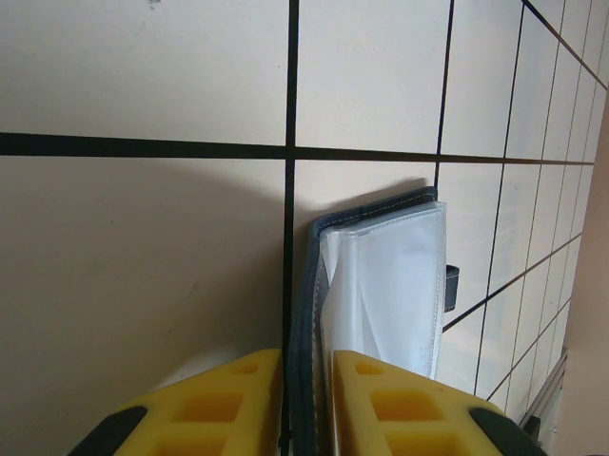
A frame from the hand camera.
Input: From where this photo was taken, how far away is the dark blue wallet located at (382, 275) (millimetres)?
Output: approx. 143 mm
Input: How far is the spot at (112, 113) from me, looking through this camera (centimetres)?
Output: approx. 7.8 cm
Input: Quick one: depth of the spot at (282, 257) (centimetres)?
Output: approx. 11.9 cm
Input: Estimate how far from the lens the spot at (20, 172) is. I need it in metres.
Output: approx. 0.068 m
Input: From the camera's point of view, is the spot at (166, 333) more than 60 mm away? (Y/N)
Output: Y
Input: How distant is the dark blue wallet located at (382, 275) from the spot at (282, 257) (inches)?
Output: approx. 1.8 in
